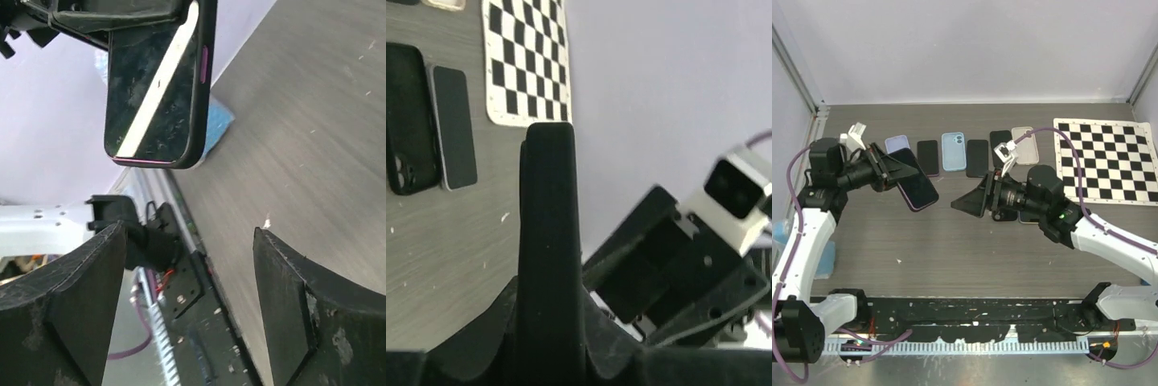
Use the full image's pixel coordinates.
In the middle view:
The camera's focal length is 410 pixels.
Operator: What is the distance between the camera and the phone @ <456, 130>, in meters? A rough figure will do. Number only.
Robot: 0.51
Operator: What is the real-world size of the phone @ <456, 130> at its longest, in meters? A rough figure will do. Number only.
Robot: 0.14
